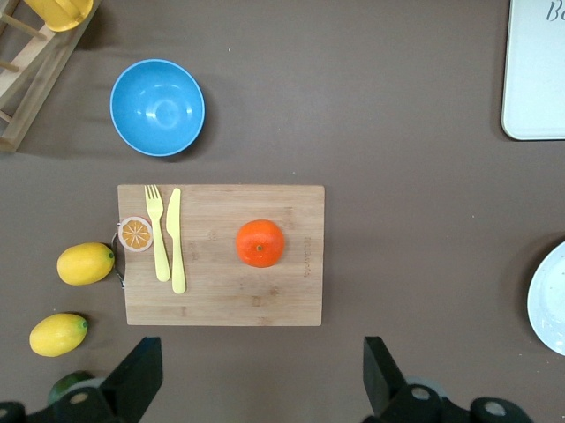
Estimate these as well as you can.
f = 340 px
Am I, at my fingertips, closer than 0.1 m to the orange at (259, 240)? nope
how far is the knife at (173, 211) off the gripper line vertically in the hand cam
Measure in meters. up 0.036 m
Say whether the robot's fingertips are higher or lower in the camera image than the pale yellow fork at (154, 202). lower
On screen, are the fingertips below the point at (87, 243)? yep
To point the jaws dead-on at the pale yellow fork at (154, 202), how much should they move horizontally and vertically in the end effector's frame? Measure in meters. left 0.198 m / up 0.050 m
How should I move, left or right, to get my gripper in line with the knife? left
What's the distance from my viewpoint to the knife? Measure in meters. 0.544 m
